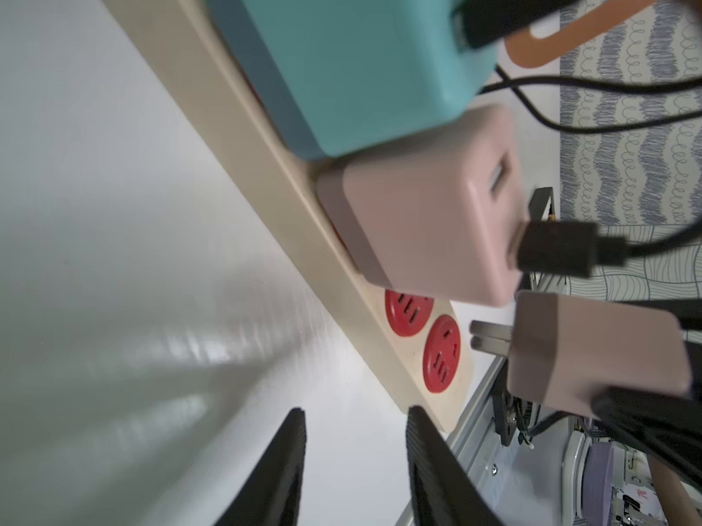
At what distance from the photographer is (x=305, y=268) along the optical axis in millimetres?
114

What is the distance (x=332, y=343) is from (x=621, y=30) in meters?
0.63

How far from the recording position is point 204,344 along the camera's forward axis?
96 mm

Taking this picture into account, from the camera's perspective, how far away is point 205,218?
93 millimetres

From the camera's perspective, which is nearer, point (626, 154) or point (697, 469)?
point (697, 469)

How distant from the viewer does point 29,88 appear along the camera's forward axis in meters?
0.07

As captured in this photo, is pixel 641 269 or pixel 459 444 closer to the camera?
pixel 459 444

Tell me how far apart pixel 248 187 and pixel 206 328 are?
44 mm

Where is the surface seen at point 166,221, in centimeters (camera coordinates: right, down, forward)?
(-5.3, -1.1, 8.6)

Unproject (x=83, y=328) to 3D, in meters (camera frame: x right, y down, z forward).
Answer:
(-0.066, 0.015, 0.075)

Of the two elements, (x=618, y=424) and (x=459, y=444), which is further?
(x=459, y=444)

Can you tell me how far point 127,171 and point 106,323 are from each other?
0.123 ft

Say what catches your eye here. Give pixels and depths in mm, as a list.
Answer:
- dusty-pink plug adapter (580,346): 92 mm
- end socket (442,353): 147 mm

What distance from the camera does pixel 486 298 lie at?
0.07 m

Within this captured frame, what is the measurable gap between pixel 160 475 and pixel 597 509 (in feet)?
2.58

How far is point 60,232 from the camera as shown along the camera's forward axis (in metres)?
0.07

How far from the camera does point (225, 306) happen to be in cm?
9.9

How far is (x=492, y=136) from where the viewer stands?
59 millimetres
